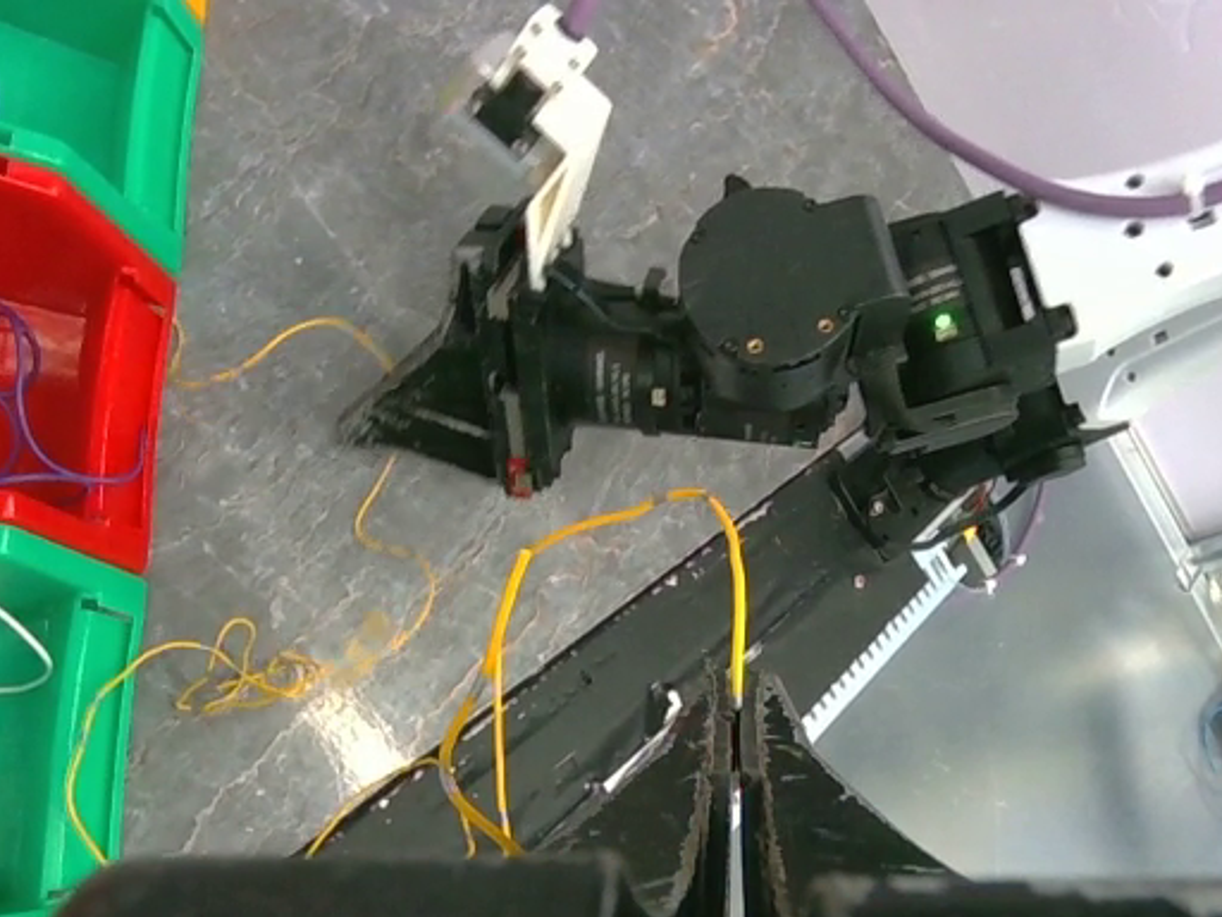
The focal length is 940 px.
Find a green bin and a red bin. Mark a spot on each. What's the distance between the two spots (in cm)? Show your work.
Green bin: pixel (79, 607), depth ≈ 30.3 cm
Red bin: pixel (91, 299), depth ≈ 34.9 cm
Offset across the image ≈ 11.8 cm
Depth offset = 34.9 − 30.3 = 4.6 cm
Straight-line distance = √(offset across the image² + depth offset²) = √(11.8² + 4.6²) = 12.7 cm
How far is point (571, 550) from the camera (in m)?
0.48
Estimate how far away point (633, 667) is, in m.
0.48
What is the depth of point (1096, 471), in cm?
82.2
